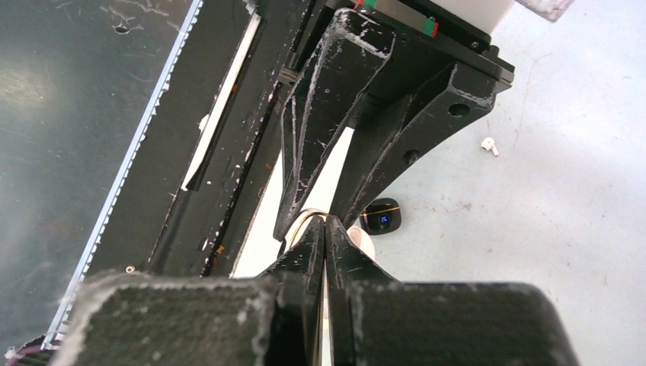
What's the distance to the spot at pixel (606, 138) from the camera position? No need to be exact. Looks like 0.51 m.
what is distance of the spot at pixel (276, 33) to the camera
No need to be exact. 0.41 m from the camera.
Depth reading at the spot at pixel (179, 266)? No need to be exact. 0.38 m, roughly.
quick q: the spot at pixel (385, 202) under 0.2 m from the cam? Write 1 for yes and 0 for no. 0
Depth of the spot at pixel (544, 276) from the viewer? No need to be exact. 0.48 m.
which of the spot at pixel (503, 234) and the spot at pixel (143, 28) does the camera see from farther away I'd go with the spot at pixel (503, 234).
